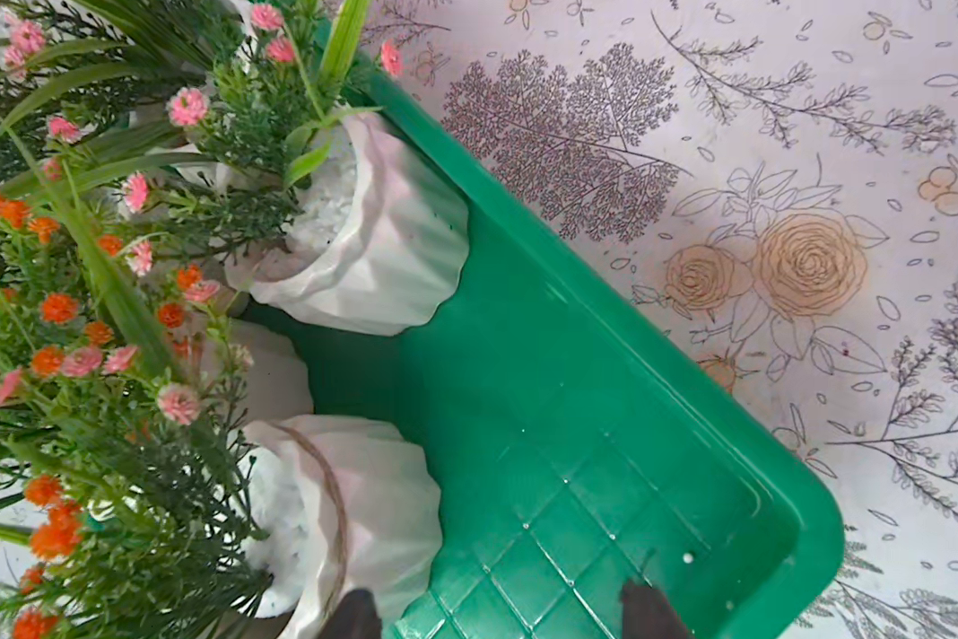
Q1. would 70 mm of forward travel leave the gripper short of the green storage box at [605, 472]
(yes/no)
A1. yes

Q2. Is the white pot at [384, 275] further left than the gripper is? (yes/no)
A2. yes

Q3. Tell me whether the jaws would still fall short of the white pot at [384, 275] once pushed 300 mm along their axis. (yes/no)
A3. no

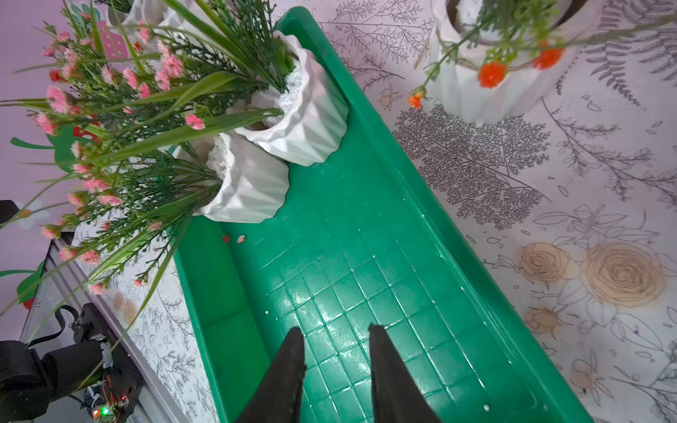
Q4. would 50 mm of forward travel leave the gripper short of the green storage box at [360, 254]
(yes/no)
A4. yes

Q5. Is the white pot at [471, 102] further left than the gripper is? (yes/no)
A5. no

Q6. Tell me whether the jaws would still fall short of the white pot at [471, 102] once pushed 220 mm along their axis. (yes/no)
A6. no

